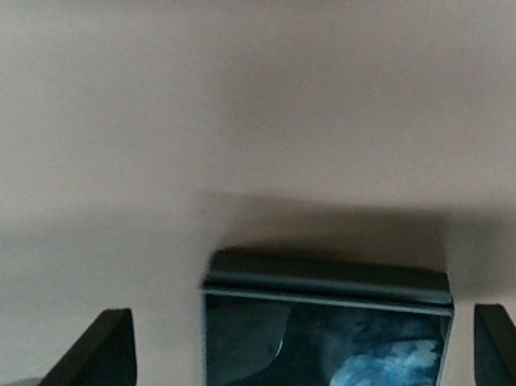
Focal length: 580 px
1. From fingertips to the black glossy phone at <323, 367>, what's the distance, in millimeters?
16 mm.
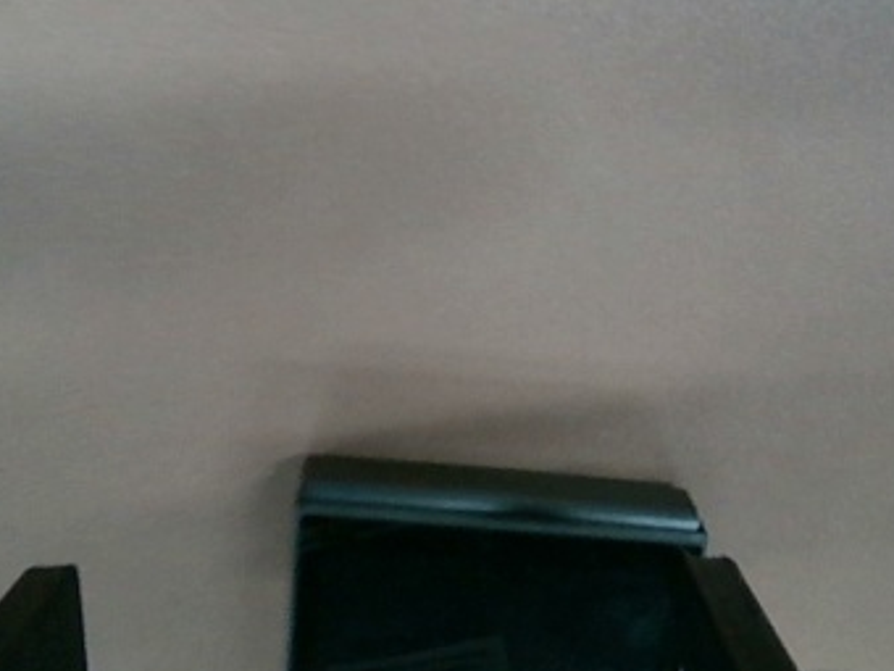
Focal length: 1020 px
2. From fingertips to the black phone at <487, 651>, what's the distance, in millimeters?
21 mm.
